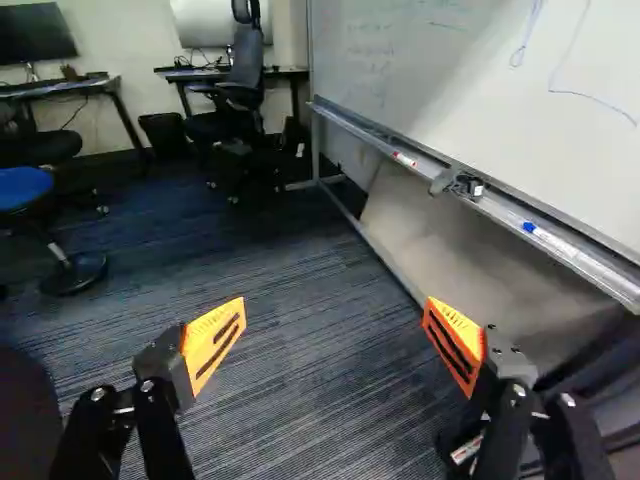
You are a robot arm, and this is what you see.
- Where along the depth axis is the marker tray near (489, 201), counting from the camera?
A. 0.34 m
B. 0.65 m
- B
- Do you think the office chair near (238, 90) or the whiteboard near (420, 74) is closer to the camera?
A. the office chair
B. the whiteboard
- B
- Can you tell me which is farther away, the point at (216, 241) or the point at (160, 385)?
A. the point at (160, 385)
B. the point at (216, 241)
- B
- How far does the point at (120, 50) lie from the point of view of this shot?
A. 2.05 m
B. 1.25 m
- A
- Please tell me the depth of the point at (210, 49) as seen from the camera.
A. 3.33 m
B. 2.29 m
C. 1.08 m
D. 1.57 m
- B
